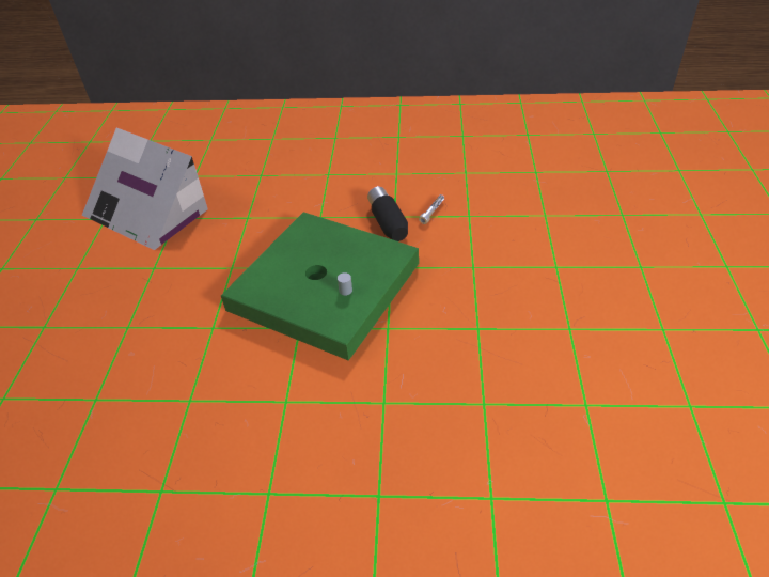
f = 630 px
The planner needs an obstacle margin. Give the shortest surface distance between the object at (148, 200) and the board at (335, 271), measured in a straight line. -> 68 mm
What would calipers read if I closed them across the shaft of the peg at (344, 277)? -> 7 mm
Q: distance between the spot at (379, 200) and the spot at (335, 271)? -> 64 mm
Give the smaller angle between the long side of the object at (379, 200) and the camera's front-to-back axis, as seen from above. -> 17°
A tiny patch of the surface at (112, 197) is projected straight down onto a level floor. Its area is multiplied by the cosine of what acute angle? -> 41°
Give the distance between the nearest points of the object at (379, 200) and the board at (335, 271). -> 6 mm
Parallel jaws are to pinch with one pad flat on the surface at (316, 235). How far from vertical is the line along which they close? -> 0°
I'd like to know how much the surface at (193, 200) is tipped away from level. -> 90°
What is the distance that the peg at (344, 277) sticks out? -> 9 mm
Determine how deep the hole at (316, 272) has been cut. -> 6 mm
